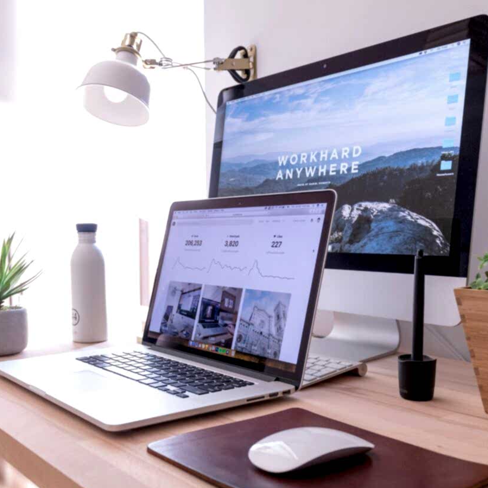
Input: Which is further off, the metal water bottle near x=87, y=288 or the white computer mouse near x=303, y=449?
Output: metal water bottle
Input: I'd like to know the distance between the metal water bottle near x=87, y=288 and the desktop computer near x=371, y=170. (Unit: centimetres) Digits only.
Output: 47.4
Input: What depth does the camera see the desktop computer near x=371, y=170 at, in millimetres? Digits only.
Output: 1091
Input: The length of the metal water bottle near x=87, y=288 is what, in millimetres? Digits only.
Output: 187
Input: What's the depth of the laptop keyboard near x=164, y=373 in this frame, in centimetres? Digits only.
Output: 96.7
